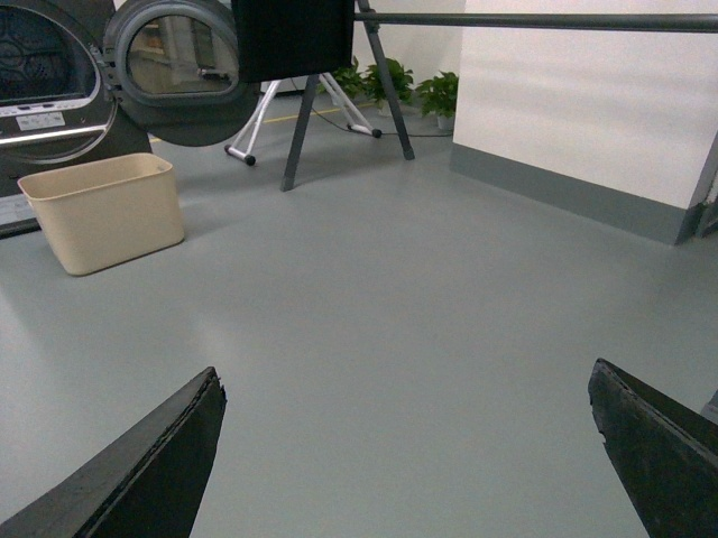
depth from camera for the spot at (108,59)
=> around 129.9cm
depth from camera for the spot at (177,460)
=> around 7.9cm
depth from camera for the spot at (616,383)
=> around 8.9cm
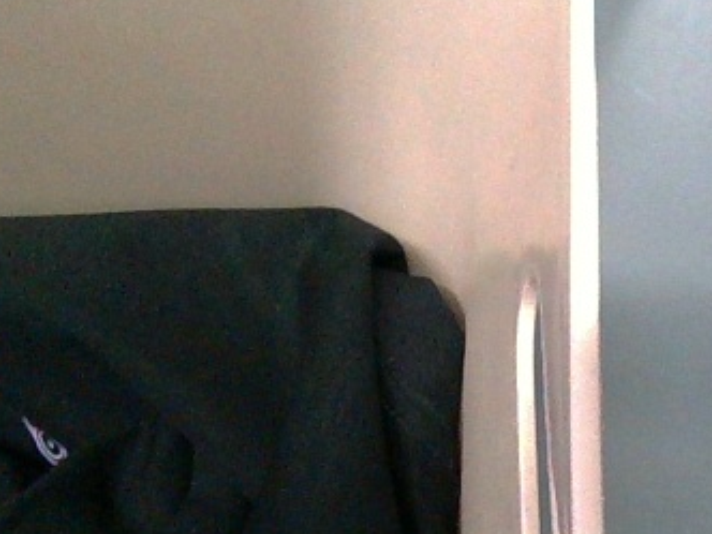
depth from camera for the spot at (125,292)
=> around 25.3cm
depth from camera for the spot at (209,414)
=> around 24.3cm
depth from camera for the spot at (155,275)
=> around 25.3cm
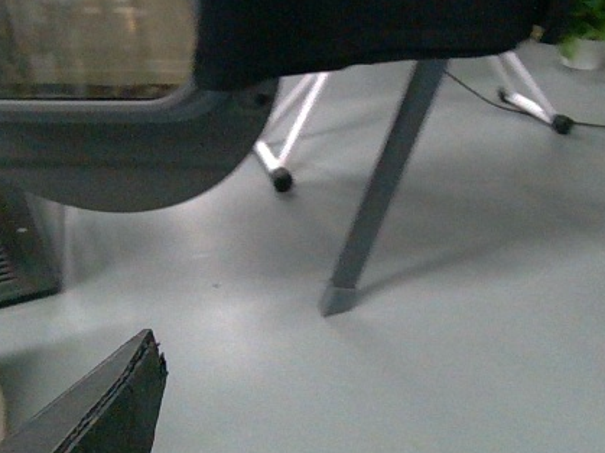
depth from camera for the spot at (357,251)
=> around 87.5cm
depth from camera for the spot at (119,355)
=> around 9.0cm
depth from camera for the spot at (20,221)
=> around 93.6cm
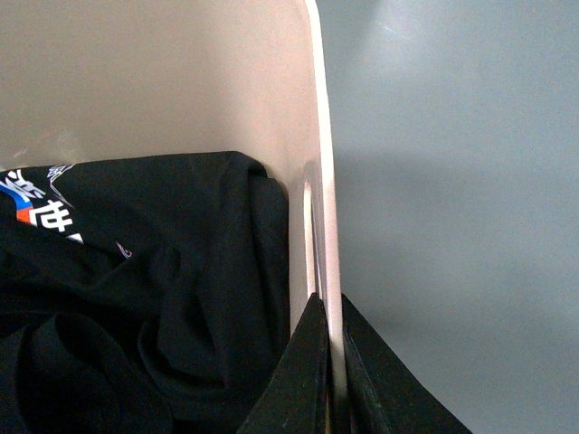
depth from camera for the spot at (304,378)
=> around 6.7cm
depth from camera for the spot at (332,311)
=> around 8.0cm
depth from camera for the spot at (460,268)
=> around 34.6cm
